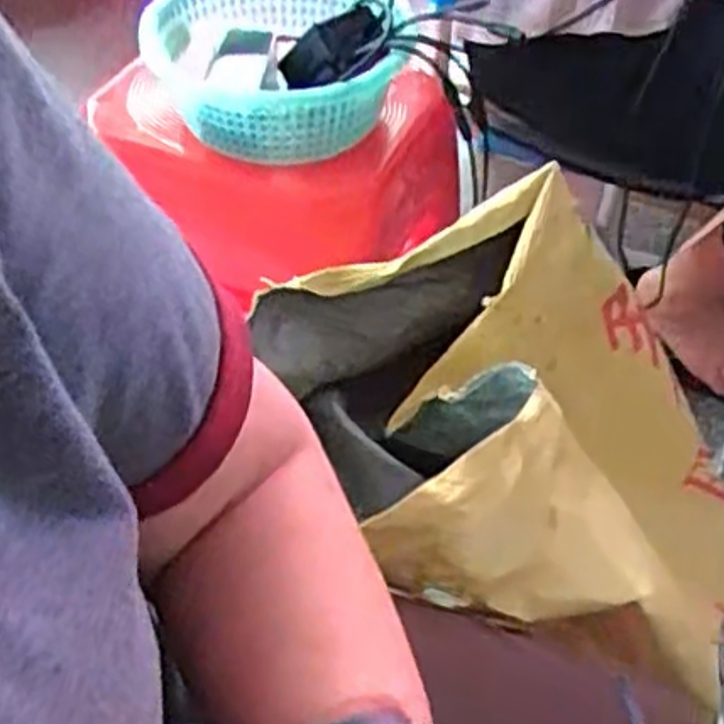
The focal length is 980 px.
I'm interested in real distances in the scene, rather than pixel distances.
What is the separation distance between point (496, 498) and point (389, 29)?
496mm

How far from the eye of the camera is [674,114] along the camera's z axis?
98.8 centimetres

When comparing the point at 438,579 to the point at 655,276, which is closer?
the point at 438,579

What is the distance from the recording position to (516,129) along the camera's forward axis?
1.110m

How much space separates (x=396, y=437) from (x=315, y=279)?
127mm

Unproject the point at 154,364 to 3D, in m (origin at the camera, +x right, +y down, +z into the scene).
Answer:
(-0.059, 0.001, 0.277)

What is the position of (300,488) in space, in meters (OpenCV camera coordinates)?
(-0.022, 0.045, 0.349)

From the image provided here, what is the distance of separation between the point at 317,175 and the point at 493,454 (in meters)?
0.424

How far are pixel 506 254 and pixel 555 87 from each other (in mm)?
400

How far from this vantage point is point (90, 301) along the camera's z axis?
250 millimetres

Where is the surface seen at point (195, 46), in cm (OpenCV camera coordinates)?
(-15.9, -30.1, 93.5)

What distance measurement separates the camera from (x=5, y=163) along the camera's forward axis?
223 millimetres

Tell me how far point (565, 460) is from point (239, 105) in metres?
0.424

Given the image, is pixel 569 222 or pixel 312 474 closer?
pixel 312 474

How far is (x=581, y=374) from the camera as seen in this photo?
2.637ft

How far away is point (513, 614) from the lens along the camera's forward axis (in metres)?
0.585

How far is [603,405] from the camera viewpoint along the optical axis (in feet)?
2.662

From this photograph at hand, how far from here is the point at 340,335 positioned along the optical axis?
28.81 inches

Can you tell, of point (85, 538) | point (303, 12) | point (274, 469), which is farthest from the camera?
point (303, 12)

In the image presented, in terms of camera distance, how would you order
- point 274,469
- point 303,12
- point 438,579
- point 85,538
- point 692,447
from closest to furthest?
point 85,538, point 274,469, point 438,579, point 692,447, point 303,12

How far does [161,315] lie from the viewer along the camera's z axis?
277mm

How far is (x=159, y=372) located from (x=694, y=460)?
638mm

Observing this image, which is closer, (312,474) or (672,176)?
(312,474)
